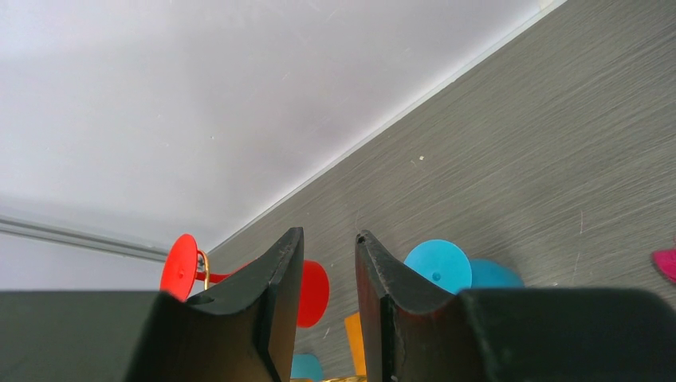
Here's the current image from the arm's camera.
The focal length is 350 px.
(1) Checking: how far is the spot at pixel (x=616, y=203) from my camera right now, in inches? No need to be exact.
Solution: It's roughly 15 inches from the lens.
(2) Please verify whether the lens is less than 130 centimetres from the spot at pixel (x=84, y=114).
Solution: yes
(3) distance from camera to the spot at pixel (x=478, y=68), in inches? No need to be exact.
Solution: It's 23 inches away.
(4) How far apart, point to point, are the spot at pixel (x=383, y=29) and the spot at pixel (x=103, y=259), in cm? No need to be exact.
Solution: Close to 86 centimetres.
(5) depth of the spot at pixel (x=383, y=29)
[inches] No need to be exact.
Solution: Somewhere near 21 inches.
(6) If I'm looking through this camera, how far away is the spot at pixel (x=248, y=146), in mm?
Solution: About 698 millimetres from the camera.
